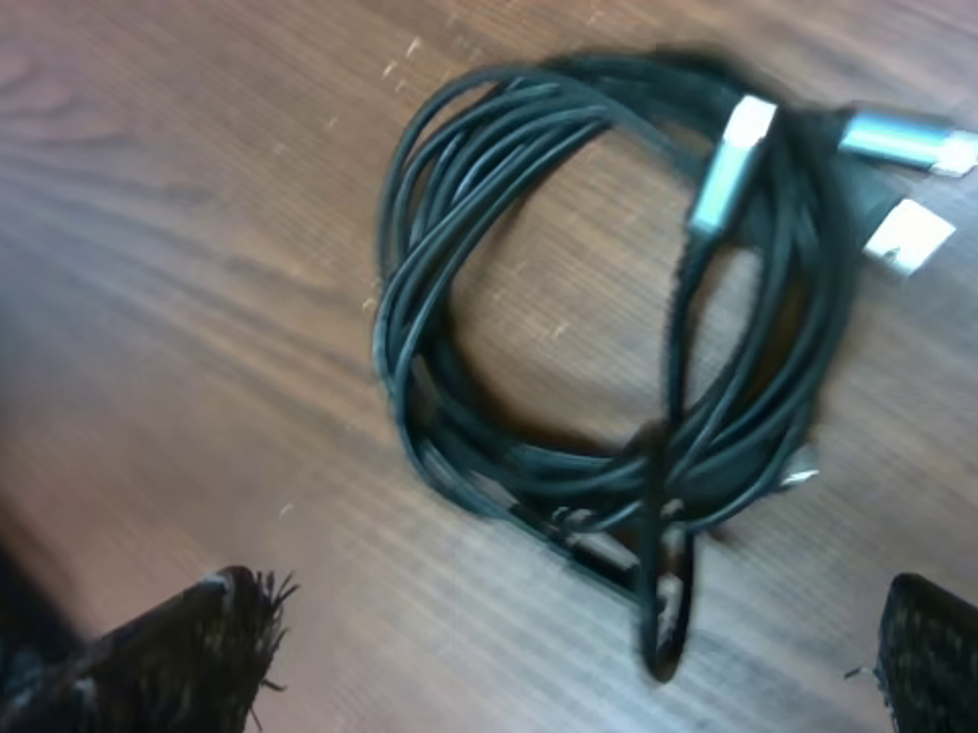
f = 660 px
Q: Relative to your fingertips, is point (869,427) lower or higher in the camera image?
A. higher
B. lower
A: A
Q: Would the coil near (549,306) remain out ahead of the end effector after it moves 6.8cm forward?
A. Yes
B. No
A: A
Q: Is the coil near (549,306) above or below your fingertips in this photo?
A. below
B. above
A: B
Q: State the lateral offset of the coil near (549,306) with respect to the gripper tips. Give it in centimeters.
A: 1.1cm left
